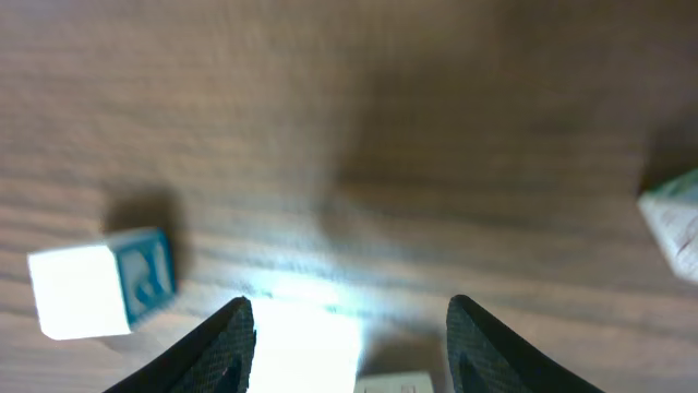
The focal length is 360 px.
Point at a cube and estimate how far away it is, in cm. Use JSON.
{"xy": [103, 282], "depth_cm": 11.6}
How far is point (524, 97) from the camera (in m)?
0.126
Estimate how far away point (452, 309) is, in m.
0.087
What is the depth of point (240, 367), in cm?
8.8
